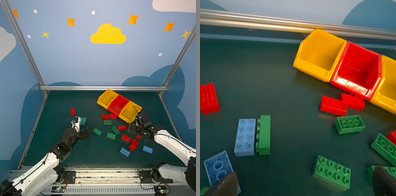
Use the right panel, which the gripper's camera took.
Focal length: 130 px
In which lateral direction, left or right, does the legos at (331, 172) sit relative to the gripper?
right

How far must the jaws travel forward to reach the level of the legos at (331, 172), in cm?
9.4 cm ahead.

